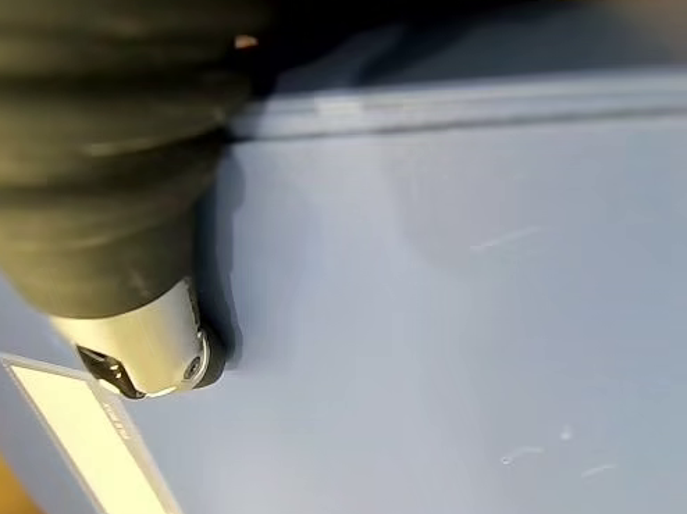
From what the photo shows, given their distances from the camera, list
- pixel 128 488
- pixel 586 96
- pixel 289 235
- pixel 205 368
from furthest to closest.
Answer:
1. pixel 128 488
2. pixel 205 368
3. pixel 289 235
4. pixel 586 96

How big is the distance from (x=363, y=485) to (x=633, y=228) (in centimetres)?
9.7

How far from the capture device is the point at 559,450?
0.311 feet

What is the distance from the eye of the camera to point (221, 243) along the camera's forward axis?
0.095 metres

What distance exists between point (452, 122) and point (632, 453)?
7.3cm

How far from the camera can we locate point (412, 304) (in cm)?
9.0

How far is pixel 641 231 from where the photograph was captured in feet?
0.237

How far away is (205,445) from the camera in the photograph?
0.144 metres

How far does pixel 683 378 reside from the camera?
0.078m

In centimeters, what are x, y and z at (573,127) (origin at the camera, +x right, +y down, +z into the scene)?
(3.3, -1.9, 6.8)

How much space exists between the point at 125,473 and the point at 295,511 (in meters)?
0.074

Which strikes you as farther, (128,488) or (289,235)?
(128,488)

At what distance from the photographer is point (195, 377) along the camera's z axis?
11.4 centimetres

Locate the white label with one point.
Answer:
(93, 446)

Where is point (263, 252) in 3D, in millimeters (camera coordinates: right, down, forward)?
(-17, -1, 92)

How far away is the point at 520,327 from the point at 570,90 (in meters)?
0.042

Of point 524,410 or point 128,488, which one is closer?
point 524,410

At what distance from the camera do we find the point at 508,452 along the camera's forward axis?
100mm
